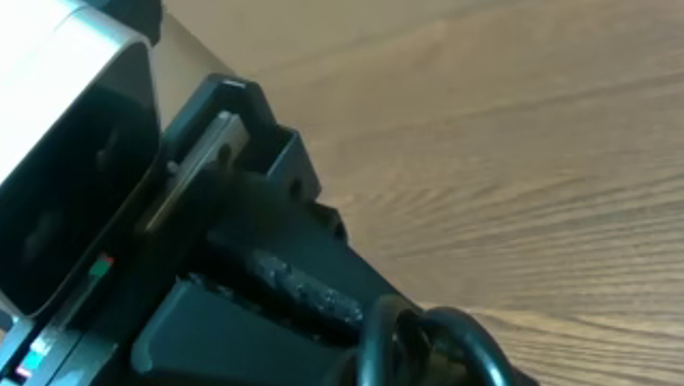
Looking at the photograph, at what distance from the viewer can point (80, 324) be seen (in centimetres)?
14.3

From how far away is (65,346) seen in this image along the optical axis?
141 millimetres

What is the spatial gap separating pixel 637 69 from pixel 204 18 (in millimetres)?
667

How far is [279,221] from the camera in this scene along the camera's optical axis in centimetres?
15.2

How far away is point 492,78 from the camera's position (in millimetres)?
696

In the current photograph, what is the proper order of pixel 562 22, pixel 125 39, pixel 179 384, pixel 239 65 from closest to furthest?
pixel 125 39 → pixel 179 384 → pixel 562 22 → pixel 239 65

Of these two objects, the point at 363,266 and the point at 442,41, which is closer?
the point at 363,266

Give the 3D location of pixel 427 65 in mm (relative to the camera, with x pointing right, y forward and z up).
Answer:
(98, 791, 144)

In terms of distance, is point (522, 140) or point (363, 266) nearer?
point (363, 266)

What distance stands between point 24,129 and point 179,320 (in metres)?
0.06

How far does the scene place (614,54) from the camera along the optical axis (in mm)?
598

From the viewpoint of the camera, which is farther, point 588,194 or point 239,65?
point 239,65

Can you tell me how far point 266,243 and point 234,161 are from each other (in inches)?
1.45

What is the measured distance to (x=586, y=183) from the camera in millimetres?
537

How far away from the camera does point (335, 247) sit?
14.9 cm

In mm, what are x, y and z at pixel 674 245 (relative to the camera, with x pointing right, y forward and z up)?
(223, 454, -35)

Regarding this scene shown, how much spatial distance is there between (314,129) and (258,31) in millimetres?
218

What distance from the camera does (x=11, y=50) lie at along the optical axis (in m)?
0.10

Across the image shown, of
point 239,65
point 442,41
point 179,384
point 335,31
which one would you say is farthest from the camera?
point 239,65

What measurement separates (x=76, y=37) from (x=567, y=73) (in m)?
0.59

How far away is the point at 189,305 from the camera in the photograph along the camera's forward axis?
5.54 inches

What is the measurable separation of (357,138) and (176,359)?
676 mm

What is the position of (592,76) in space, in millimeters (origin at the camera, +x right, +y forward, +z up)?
(219, 600, 101)
